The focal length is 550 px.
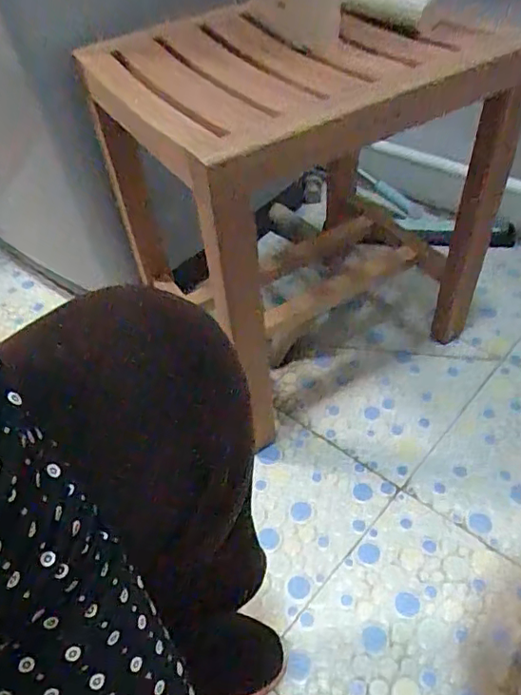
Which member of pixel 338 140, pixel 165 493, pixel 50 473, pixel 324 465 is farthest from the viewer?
pixel 324 465

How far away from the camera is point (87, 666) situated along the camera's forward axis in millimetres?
258

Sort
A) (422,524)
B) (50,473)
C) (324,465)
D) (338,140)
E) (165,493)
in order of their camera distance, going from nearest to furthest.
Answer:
(50,473), (165,493), (338,140), (422,524), (324,465)

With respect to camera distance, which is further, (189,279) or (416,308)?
(416,308)

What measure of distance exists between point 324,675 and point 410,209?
2.813ft

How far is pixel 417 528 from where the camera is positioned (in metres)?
0.699

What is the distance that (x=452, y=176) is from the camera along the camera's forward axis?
1114mm

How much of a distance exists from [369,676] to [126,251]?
2.089 ft

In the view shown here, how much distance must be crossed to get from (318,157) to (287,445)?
1.276ft

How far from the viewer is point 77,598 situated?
0.839ft

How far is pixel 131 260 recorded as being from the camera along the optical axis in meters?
0.831

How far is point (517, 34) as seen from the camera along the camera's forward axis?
2.119ft

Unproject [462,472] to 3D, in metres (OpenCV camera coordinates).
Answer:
(0.280, 0.174, 0.753)

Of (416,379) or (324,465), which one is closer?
(324,465)

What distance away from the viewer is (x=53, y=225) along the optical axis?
36.06 inches

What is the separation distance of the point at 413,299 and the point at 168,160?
20.33 inches

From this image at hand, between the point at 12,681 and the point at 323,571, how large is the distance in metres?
0.477

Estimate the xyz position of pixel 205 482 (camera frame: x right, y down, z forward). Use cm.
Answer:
(-4.0, 9.9, 40.3)

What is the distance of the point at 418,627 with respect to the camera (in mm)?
616

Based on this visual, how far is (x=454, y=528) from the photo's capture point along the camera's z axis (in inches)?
27.38

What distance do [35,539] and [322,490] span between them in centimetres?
55.9

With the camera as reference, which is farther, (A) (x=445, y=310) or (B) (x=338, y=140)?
(A) (x=445, y=310)

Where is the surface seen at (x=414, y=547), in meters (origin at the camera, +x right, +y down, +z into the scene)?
(0.195, 0.252, 0.681)
